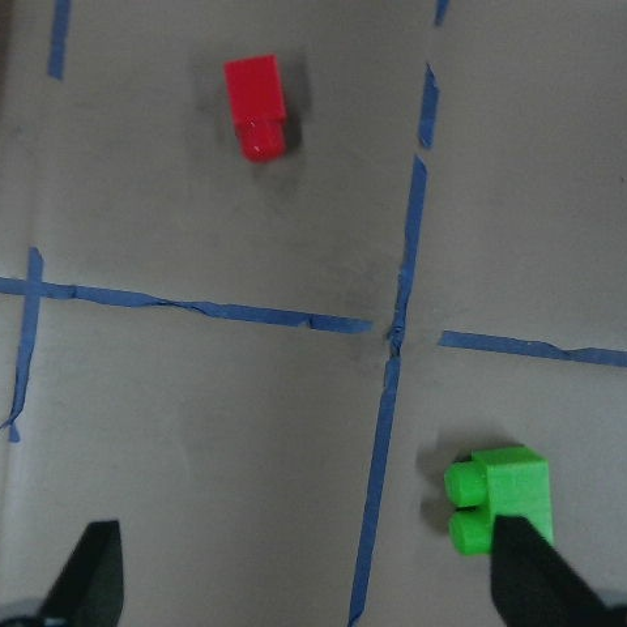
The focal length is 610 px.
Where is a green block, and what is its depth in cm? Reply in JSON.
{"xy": [504, 482], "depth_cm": 36.7}
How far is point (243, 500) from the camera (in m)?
0.403
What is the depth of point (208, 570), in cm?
40.7
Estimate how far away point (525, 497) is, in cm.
36.8
